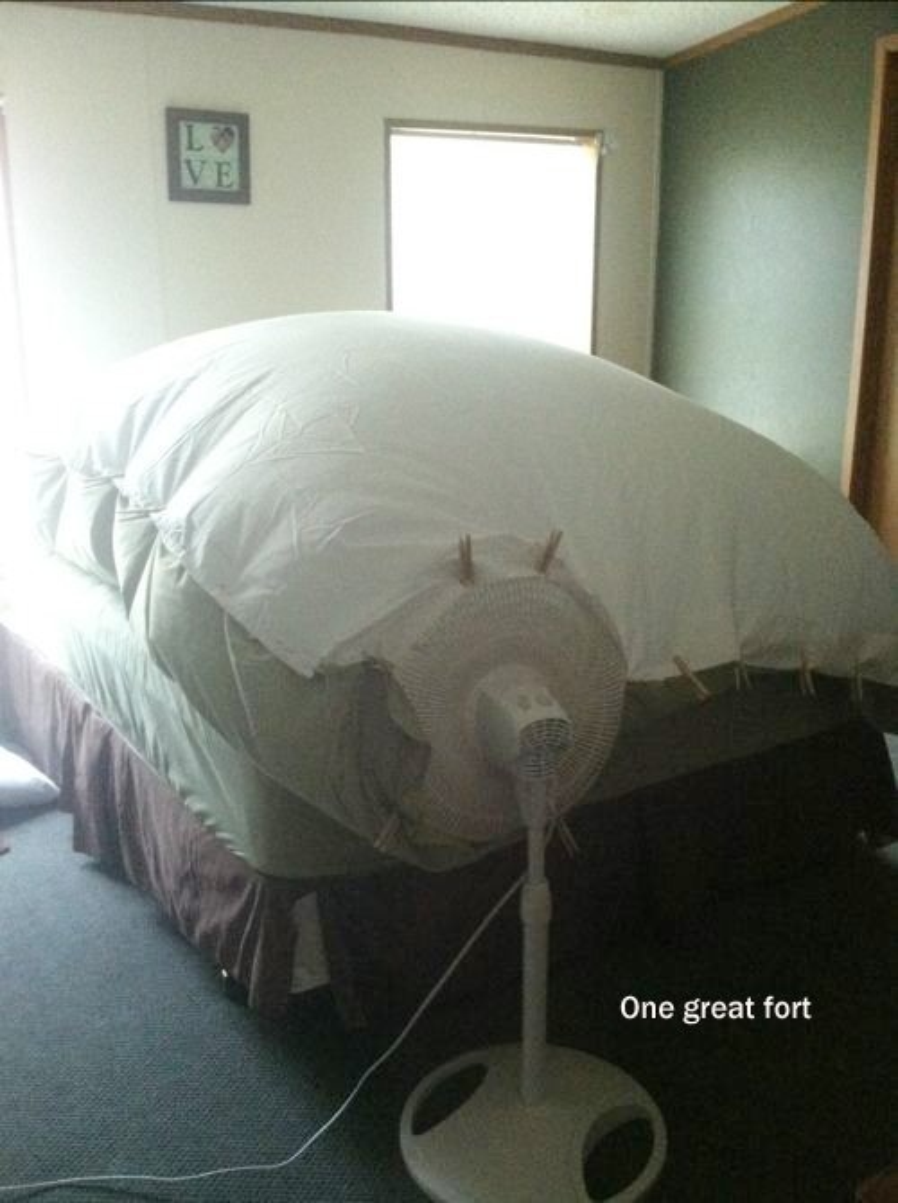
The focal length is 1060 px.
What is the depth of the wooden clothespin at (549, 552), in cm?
126.0
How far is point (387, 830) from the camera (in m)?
1.28
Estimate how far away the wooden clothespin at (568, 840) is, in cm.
147.5
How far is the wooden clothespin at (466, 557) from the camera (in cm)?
122.1
